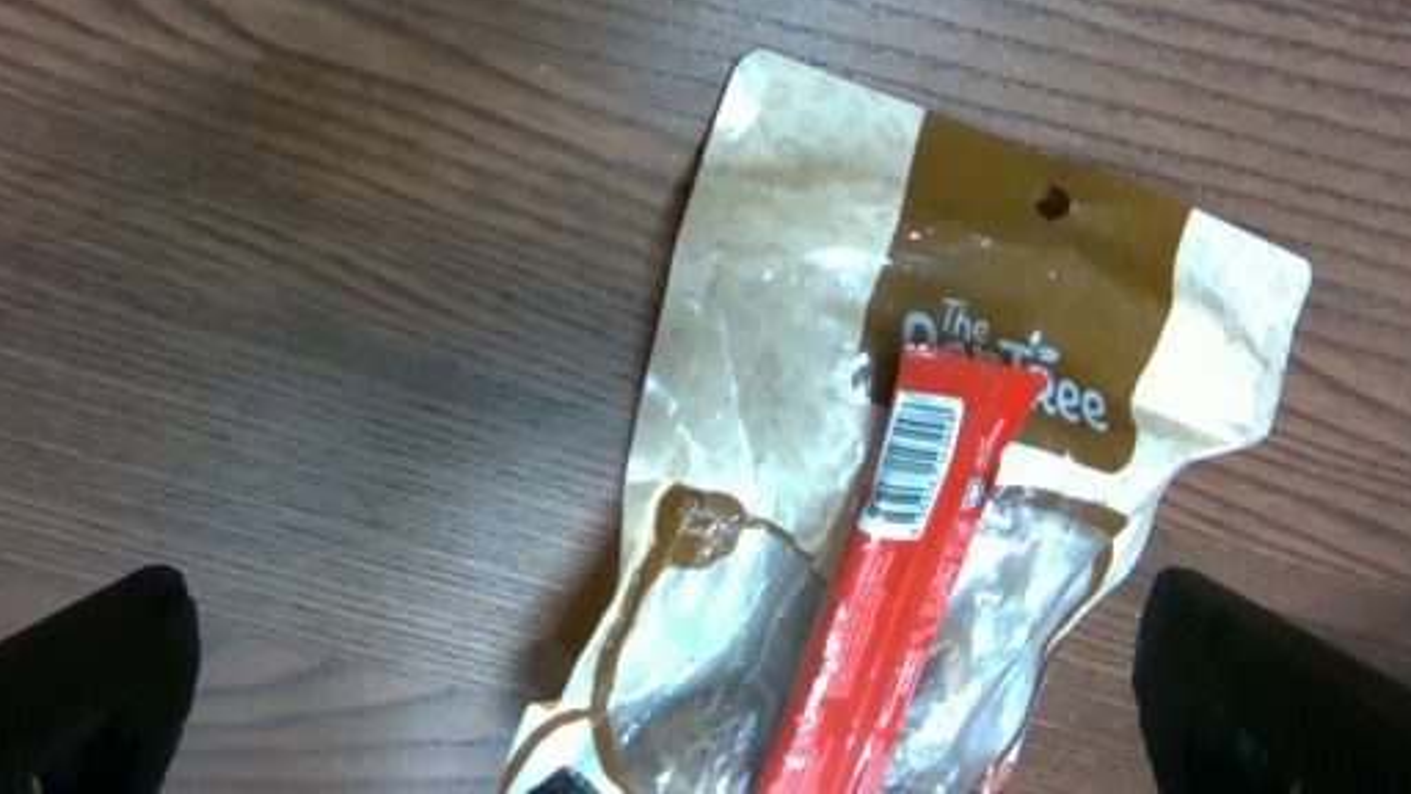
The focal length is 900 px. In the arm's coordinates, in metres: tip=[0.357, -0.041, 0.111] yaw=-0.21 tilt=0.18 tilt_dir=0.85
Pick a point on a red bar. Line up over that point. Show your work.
Red bar: at (913, 547)
Where the gripper would land: (607, 292)
Gap right in the image ≈ 0.067 m
Gap up in the image ≈ -0.049 m
Image right, in the arm's axes = (cos(yaw), sin(yaw)) = (cos(-0.21), sin(-0.21)) = (0.978, -0.208)
Image up, in the arm's axes = (-sin(yaw), cos(yaw)) = (0.208, 0.978)
Move = gap right × image right + gap up × image up = 0.067 × (0.978, -0.208) + (-0.049) × (0.208, 0.978) = (0.055, -0.062) m
Target = tip + move = (0.357, -0.041) + (0.055, -0.062) = (0.412, -0.103) m
Length of the move = √(0.055² + (-0.062)²) = 0.083 m
Lined up already (within 0.02 m)? 0.083 ≥ 0.02, so no
